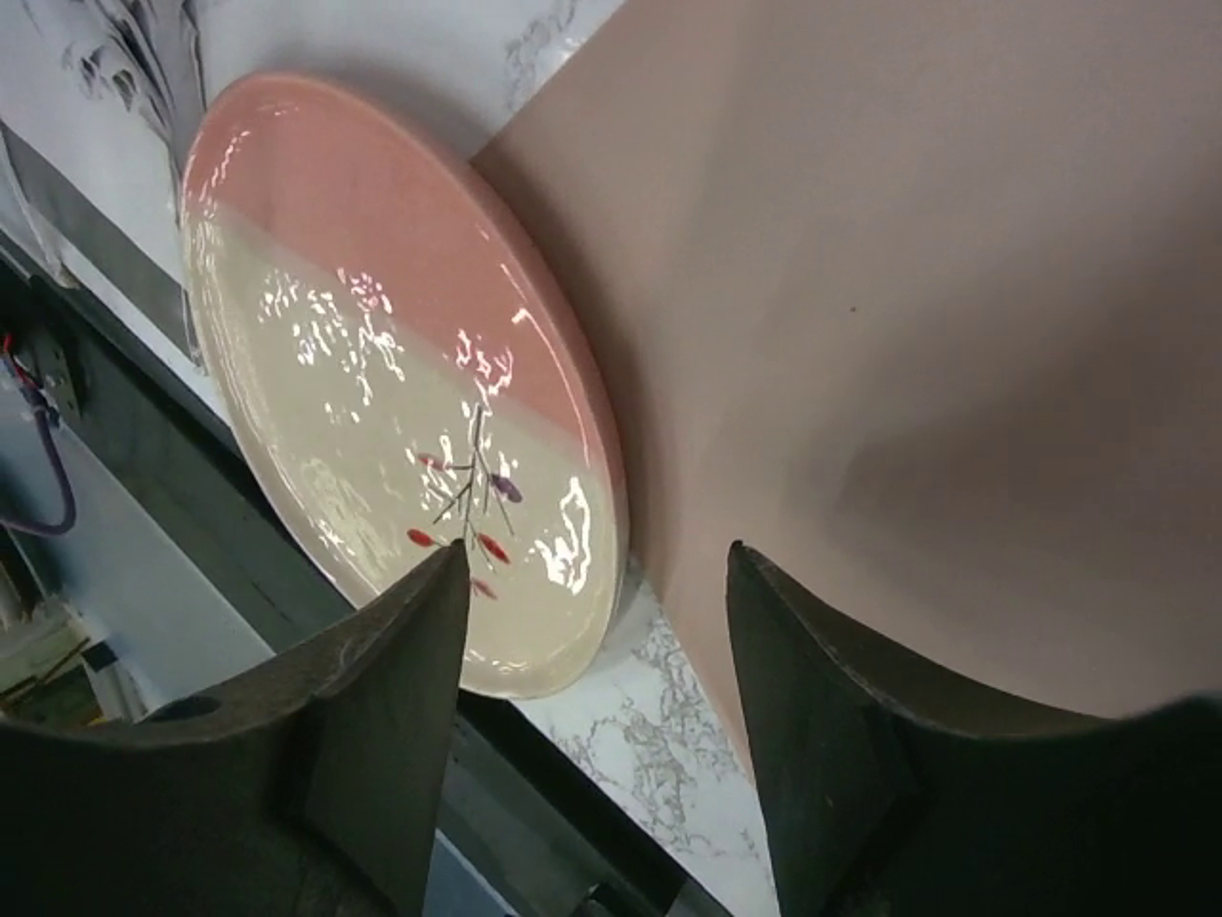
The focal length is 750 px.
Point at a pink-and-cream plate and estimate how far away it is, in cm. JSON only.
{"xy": [396, 354], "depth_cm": 22.8}
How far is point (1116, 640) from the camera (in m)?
0.130
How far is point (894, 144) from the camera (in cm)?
11.9
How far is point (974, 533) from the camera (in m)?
0.139
